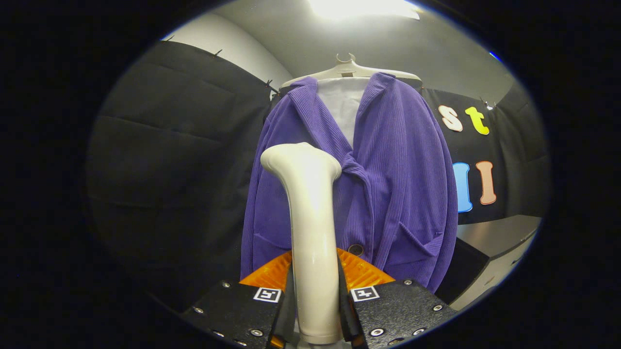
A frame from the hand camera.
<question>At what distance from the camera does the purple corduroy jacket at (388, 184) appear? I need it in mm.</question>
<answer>199 millimeters</answer>
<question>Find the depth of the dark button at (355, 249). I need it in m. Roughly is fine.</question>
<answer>0.19 meters</answer>
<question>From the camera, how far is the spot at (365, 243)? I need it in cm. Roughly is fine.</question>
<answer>18 centimeters</answer>
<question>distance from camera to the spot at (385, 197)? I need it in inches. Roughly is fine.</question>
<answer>8 inches</answer>
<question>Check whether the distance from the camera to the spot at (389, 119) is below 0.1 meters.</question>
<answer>nope</answer>
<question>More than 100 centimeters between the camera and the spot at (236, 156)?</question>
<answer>nope</answer>
